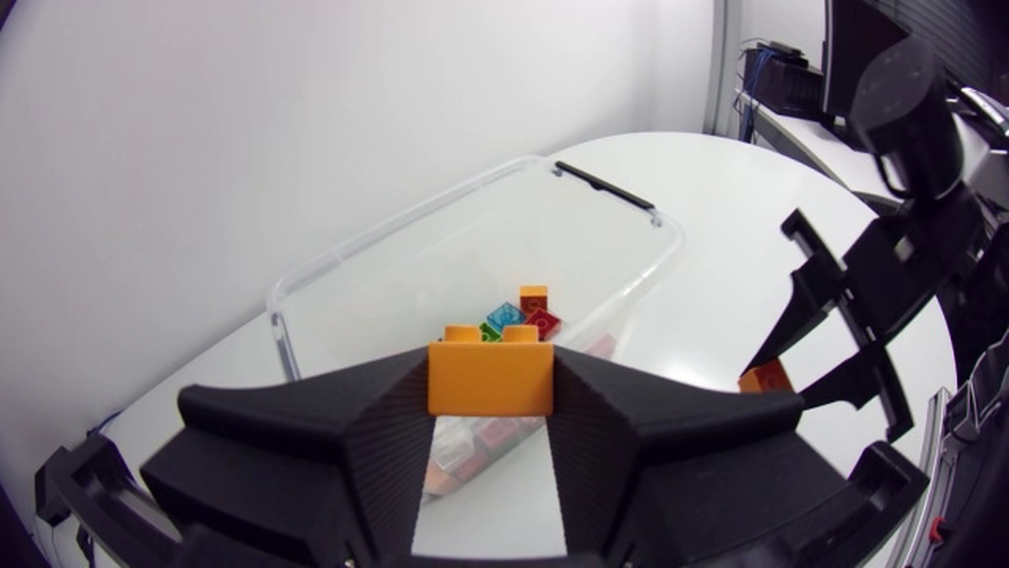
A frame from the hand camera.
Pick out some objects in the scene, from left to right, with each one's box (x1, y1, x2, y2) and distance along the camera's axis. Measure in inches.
1. clear plastic bin: [268, 158, 683, 488], 13.6 in
2. blue toy brick: [487, 303, 525, 333], 15.7 in
3. red toy brick: [525, 309, 561, 341], 15.0 in

